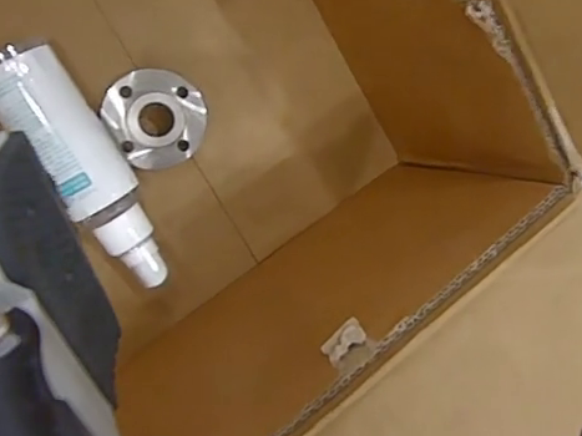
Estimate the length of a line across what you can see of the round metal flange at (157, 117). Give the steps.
Real size ≈ 5.7 cm
Edges: (130, 72), (184, 160)
Size in pixels = √((184 − 130)² + (160 − 72)²) = 103 px
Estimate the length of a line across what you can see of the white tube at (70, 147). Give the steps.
Real size ≈ 14.2 cm
Edges: (1, 51), (165, 279)
Size in pixels = √((165 − 1)² + (279 − 51)²) = 281 px
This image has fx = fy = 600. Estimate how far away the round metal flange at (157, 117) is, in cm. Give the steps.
Distance = focal length × real size ÷ size in pixels = 600 × 5.7 ÷ 103 = 33.2 cm
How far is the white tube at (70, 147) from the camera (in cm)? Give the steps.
Distance = focal length × real size ÷ size in pixels = 600 × 14.2 ÷ 281 = 30.3 cm
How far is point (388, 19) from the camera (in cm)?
32.9
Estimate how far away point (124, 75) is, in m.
0.339
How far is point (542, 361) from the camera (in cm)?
24.5
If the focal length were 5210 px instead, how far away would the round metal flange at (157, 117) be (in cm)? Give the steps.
Distance = focal length × real size ÷ size in pixels = 5210 × 5.7 ÷ 103 = 288.3 cm
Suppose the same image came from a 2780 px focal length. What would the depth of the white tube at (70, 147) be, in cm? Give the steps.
Distance = focal length × real size ÷ size in pixels = 2780 × 14.2 ÷ 281 = 140.5 cm
